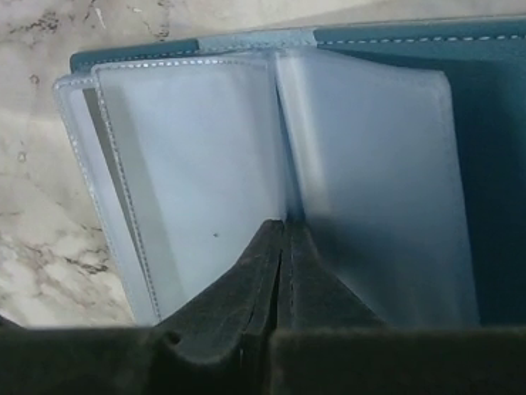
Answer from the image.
The lateral move that lines the hand up with the card holder near (518, 171) is 0.043 meters right.
